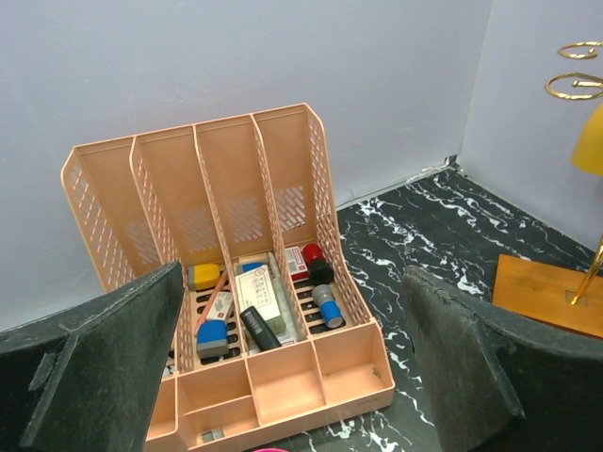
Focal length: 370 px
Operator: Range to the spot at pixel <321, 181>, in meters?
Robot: 0.531
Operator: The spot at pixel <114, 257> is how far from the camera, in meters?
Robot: 0.536
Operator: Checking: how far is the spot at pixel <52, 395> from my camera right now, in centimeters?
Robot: 7.0
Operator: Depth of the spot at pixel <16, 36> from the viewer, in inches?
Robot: 17.6
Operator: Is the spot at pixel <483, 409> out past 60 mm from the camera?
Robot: yes
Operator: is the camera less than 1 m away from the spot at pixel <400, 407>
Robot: yes
